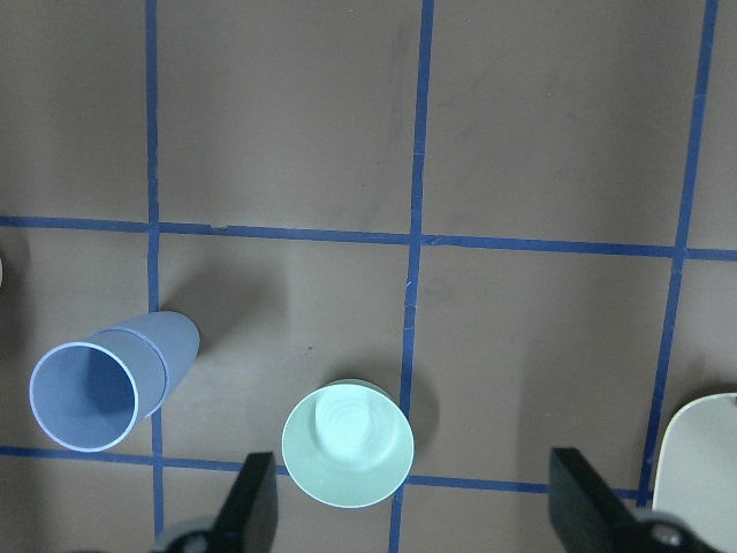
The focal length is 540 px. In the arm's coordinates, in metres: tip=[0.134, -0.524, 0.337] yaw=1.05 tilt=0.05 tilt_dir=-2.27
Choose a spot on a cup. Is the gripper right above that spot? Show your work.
Cup: at (100, 383)
Where the gripper would land: (404, 301)
Error right in the image ≈ -0.248 m
Error up in the image ≈ -0.051 m
Image right, in the arm's axes = (cos(yaw), sin(yaw)) = (cos(1.05), sin(1.05)) = (0.498, 0.867)
Image up, in the arm's axes = (-sin(yaw), cos(yaw)) = (-0.867, 0.498)
Move = error right × image right + error up × image up = -0.248 × (0.498, 0.867) + (-0.051) × (-0.867, 0.498) = (-0.079, -0.240) m
Target = tip + move = (0.134, -0.524) + (-0.079, -0.240) = (0.055, -0.764) m
Distance to move = √((-0.079)² + (-0.240)²) = 0.253 m
Lined up (within 0.02 m)? 0.253 ≥ 0.02, so no
